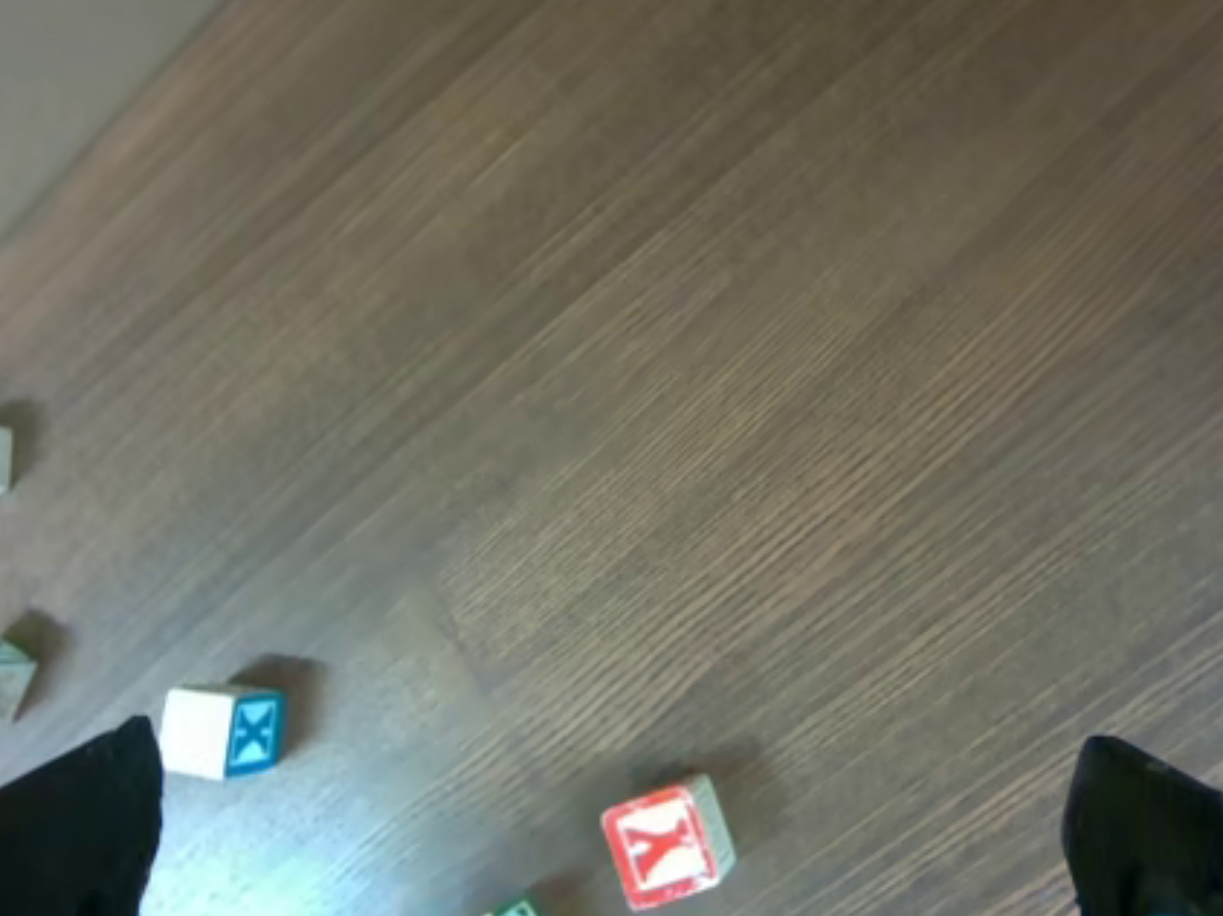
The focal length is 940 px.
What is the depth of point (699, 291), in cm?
34.8
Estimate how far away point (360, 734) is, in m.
0.356
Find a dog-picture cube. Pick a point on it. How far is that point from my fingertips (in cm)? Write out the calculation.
Where the fingertips would meet: at (612, 780), depth ~ 9.5 cm
Dog-picture cube: at (221, 723), depth ~ 34.2 cm
Ahead = object depth - fingertip depth = 34.2 - 9.5 = 24.7 cm
Right of the fingertips ~ -14.3 cm
Down from the fingertips ~ 7.0 cm
Straight-line distance = sqrt(ahead**2 + right**2 + down**2) = sqrt(24.7**2 + (-14.3)**2 + 7.0**2) = 29.4 cm
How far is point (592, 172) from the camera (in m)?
0.373
